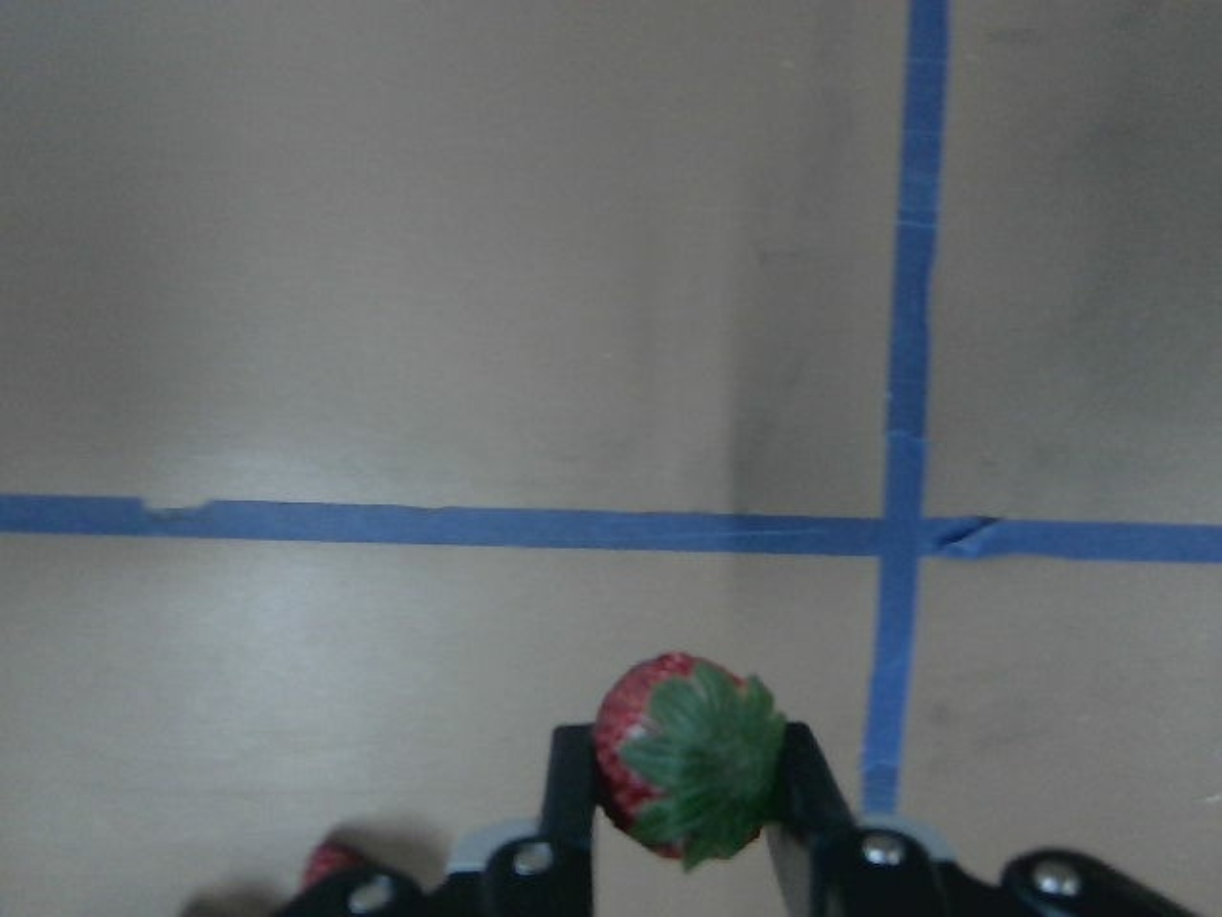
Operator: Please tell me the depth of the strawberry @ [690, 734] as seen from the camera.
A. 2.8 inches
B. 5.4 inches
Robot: B
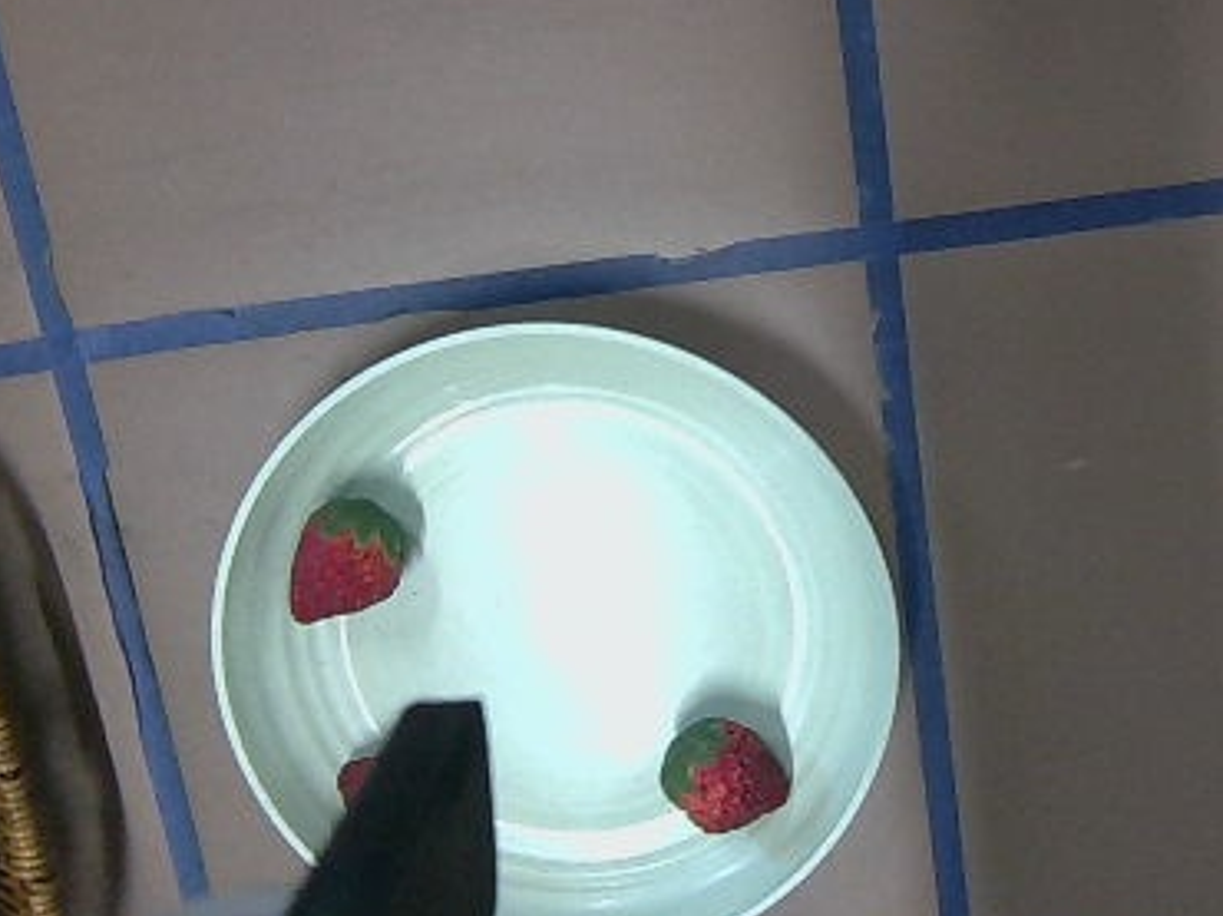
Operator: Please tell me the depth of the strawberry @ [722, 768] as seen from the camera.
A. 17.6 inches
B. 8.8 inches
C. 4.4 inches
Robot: A
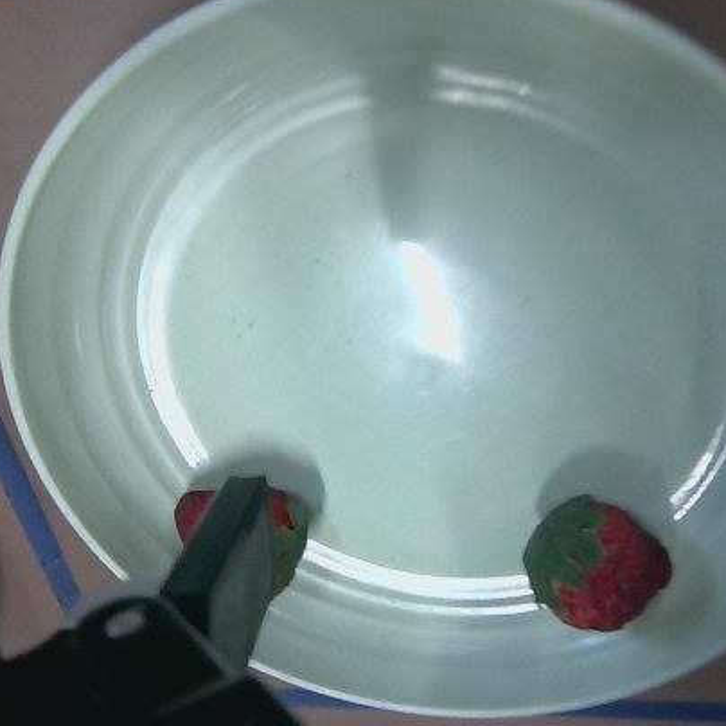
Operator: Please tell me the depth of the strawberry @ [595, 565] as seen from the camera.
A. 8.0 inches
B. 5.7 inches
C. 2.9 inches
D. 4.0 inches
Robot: A
